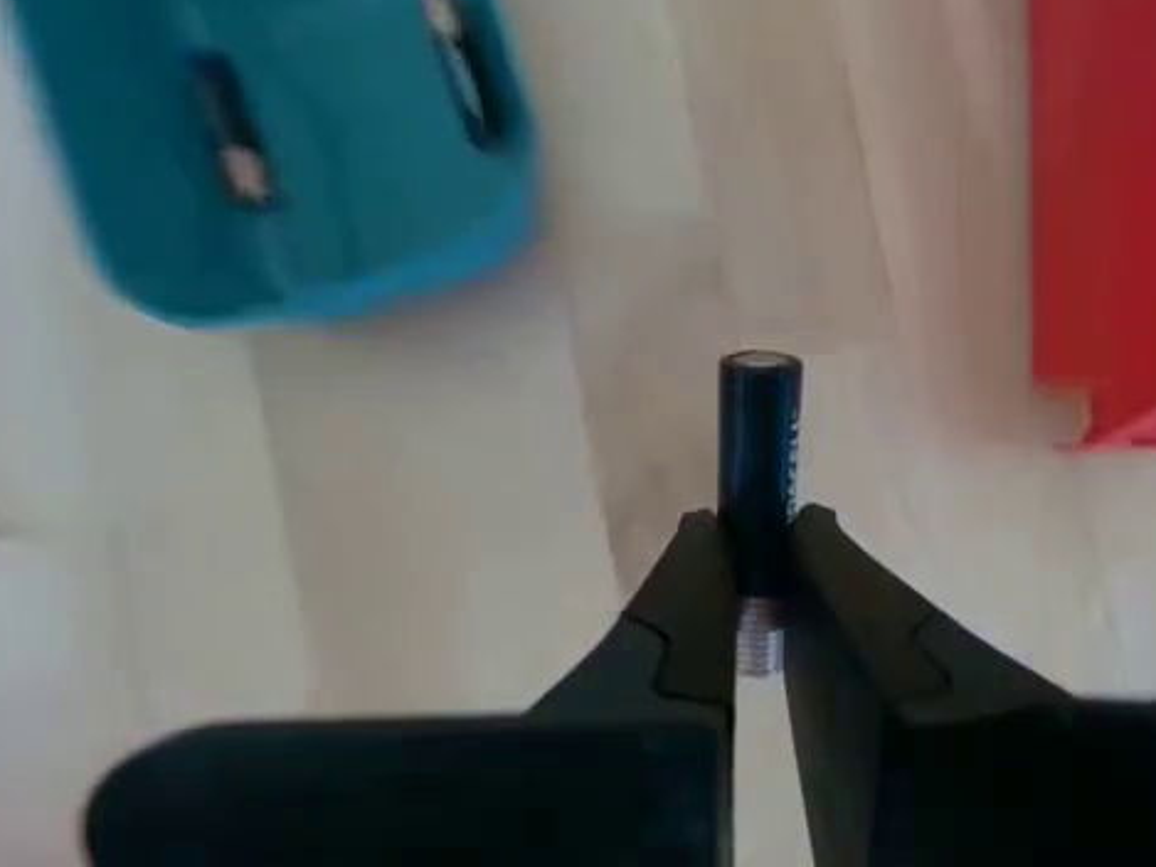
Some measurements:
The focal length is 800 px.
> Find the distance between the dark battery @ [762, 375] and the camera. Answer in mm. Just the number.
94
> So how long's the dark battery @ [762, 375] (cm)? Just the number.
2.9
